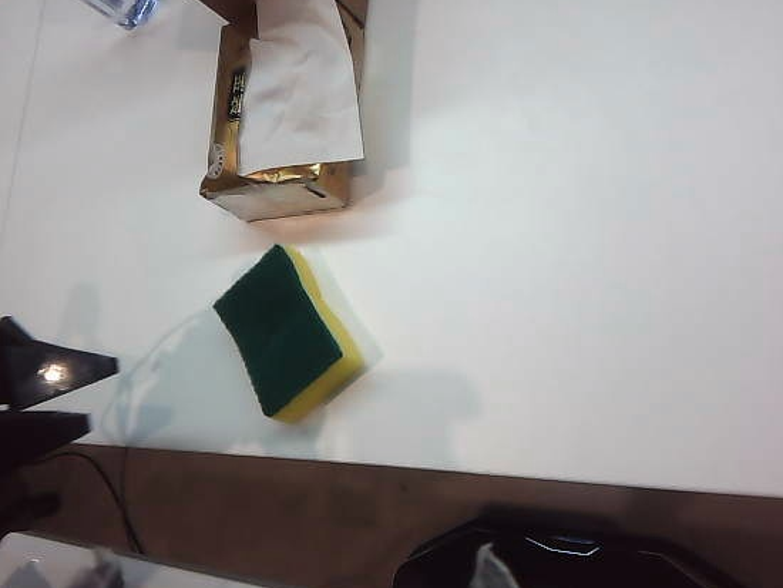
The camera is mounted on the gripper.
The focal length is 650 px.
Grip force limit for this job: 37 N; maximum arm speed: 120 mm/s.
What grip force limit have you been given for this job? The grip force limit is 37 N.
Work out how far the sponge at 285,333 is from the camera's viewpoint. 43.0 cm
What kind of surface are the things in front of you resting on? They are resting on a plain white tabletop.
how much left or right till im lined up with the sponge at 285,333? left 4.8 cm
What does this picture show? It shows a green and yellow sponge and an open brown box on a white table, with dark gripper fingers at the left.
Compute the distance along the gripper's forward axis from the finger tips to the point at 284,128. 36.6 cm
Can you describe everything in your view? A sponge with a dark green scouring side and a yellow side lies on a white tabletop, near an open brown box with a white sheet of paper or tissue sticking out. Dark gripper fingers reach in from the left edge, and a clear bluish object is partly visible at the top left. Beyond the table's edge there is a brown floor, with a shiny black object at the bottom.
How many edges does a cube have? Twelve edges
